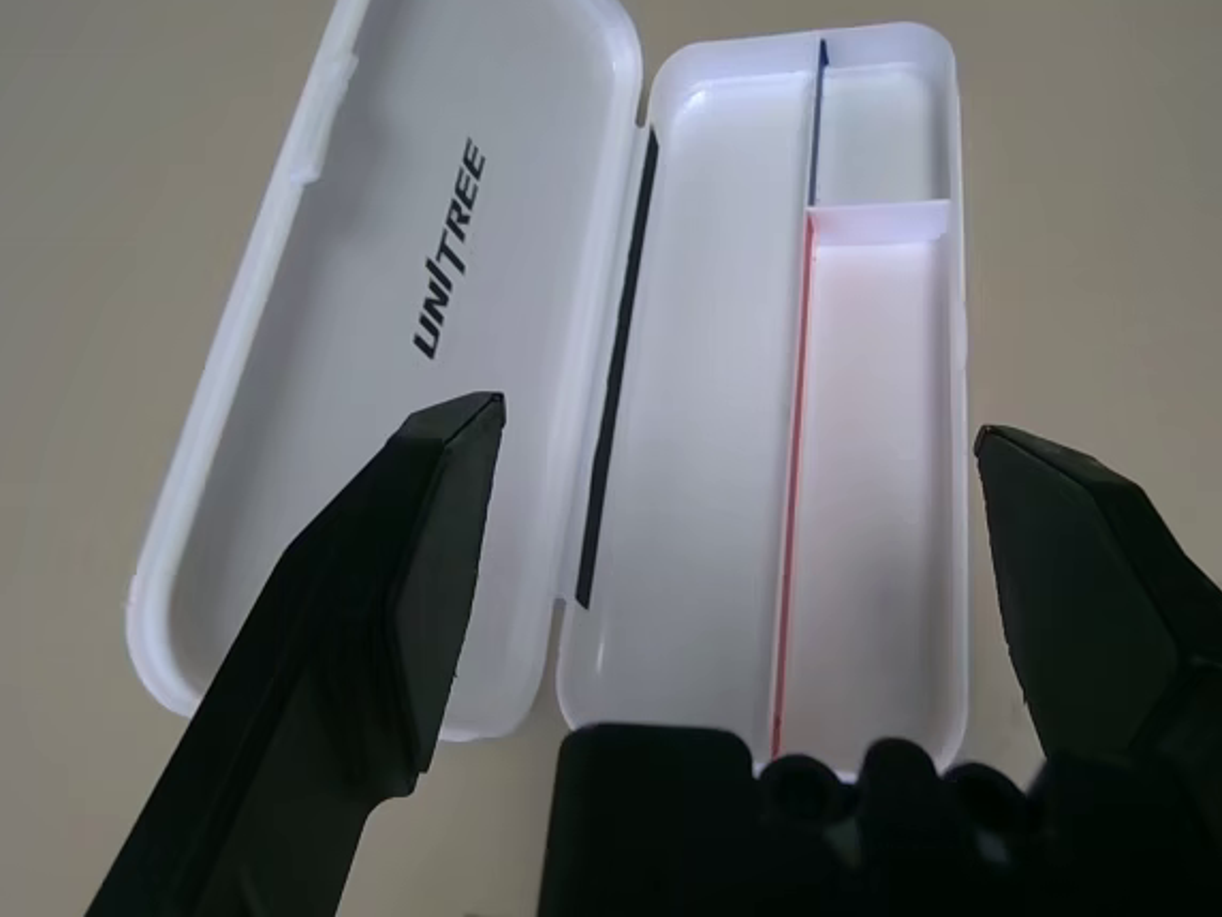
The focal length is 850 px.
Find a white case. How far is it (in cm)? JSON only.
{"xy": [776, 595], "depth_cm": 19.1}
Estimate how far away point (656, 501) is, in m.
0.21
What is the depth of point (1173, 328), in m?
0.20
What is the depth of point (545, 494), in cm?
20.3
